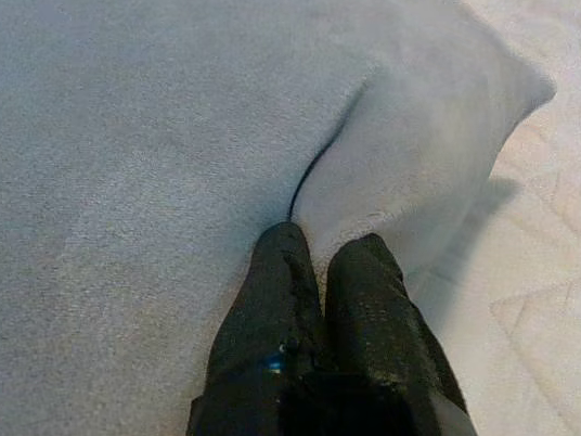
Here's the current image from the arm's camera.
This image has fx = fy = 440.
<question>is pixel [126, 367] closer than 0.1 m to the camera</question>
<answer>Yes</answer>
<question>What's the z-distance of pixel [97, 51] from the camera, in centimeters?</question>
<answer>10.9 cm</answer>
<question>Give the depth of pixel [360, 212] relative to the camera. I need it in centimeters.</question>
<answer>9.6 cm</answer>
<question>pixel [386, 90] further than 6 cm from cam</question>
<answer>Yes</answer>
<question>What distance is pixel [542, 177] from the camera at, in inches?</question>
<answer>14.3 in</answer>
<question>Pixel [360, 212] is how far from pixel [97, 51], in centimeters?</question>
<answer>7.7 cm</answer>
